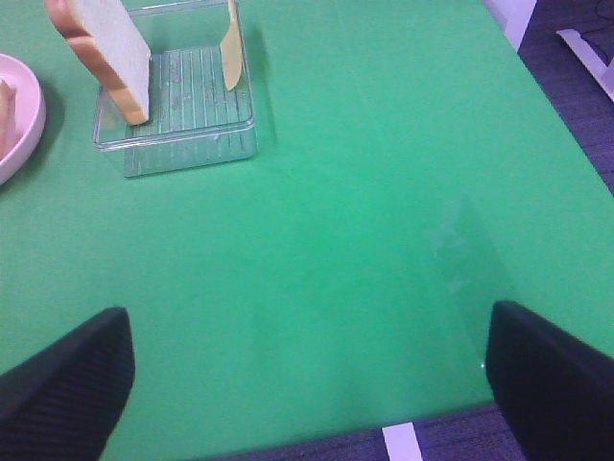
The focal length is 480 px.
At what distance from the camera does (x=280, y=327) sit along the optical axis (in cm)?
33.9

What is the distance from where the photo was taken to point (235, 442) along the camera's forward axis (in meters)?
0.30

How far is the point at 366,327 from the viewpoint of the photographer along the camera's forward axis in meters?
0.34

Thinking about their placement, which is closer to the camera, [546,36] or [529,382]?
[529,382]

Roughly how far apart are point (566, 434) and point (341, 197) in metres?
0.32

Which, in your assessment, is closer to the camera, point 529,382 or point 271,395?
point 529,382

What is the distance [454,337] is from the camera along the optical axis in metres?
0.33

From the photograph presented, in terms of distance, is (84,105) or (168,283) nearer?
(168,283)

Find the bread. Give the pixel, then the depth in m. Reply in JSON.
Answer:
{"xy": [106, 53], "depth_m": 0.400}

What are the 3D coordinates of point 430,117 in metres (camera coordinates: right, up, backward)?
(0.115, 0.090, -0.450)

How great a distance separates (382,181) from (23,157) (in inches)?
12.38

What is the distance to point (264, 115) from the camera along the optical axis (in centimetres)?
46.3

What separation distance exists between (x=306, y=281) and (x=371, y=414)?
102 millimetres

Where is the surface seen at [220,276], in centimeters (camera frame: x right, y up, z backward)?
(-6.6, -4.7, -36.5)

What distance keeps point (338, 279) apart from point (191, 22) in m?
0.35

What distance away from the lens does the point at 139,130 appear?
0.46 metres

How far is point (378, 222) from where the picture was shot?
15.20 inches

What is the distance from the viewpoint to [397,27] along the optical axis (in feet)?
1.74
